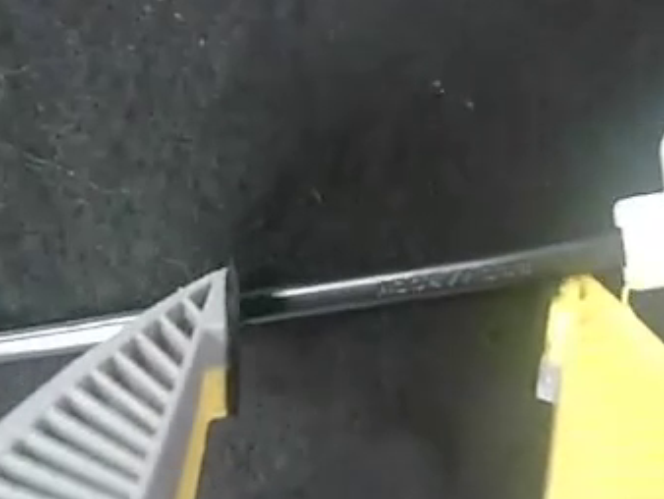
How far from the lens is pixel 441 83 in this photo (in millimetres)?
118

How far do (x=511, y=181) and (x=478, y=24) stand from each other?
0.022 m

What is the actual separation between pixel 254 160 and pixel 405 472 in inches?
1.98

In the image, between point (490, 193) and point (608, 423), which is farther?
point (490, 193)

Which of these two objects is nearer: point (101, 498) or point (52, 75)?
point (101, 498)

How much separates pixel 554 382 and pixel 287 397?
0.040 metres

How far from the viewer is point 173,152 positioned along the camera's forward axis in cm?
12.3

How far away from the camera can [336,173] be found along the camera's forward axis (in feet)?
0.401

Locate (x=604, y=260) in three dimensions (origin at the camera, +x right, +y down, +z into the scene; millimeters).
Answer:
(36, 1, 118)

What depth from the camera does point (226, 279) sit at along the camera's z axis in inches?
4.64

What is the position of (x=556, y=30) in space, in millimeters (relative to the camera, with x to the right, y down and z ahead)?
(29, -29, 115)

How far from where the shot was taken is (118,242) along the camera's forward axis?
0.417ft

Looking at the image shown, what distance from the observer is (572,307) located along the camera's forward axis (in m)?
0.114

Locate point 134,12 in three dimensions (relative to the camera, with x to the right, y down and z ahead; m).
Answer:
(-0.027, -0.032, 0.119)

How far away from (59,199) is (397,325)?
0.167 ft

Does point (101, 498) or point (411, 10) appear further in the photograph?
point (411, 10)

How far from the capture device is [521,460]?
13.1 centimetres

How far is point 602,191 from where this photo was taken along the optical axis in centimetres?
12.0

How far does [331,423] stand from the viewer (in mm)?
132

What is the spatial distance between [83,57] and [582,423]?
0.259ft
